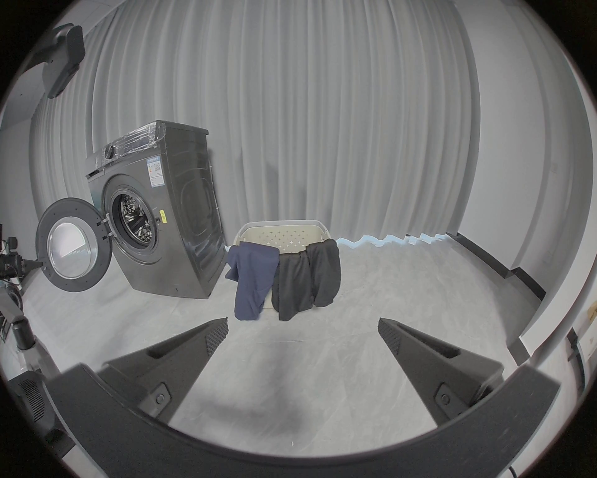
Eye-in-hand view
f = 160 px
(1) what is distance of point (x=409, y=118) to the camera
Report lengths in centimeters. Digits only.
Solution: 85.2
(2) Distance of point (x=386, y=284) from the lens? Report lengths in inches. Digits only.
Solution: 34.3
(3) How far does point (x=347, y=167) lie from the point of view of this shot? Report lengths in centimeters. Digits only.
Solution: 102.1
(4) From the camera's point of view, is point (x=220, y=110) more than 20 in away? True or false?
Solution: True
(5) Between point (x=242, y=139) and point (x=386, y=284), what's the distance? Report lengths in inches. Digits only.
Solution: 48.3
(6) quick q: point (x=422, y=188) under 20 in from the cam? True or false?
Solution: False
